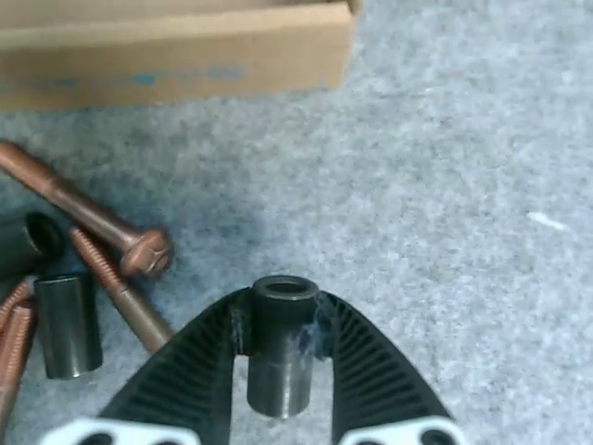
Q1. What's the biggest dimension of the loose sleeve? A rough figure will do.
A1. around 3 cm

Q2. Distance from the bolt at pixel (94,218) to the loose sleeve at pixel (67,324)? A rough figure will do.
A2. They're about 4 cm apart.

Q3. what is distance of the loose sleeve to the camera
A rough figure will do.
A3. 14 cm, roughly.

